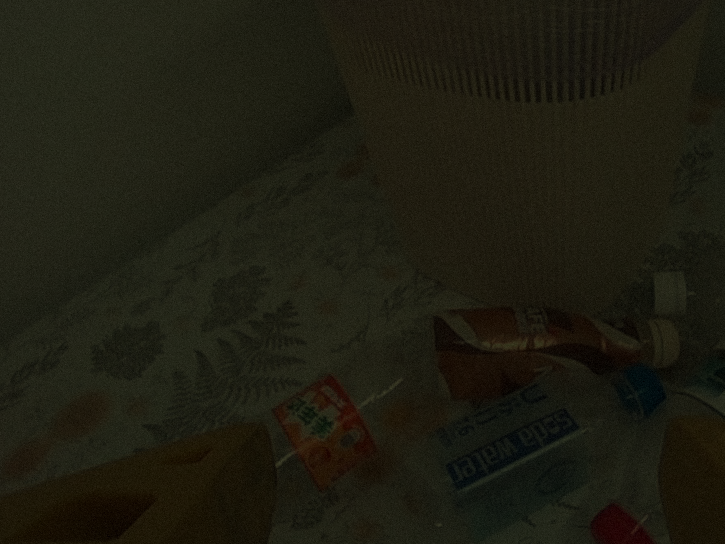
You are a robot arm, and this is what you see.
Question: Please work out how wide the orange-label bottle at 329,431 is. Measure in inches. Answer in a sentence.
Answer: It's about 1.6 inches across.

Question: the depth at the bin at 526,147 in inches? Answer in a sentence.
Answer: Its depth is about 14.3 inches.

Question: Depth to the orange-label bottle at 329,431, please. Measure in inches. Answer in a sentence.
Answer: The depth is 14.7 inches.

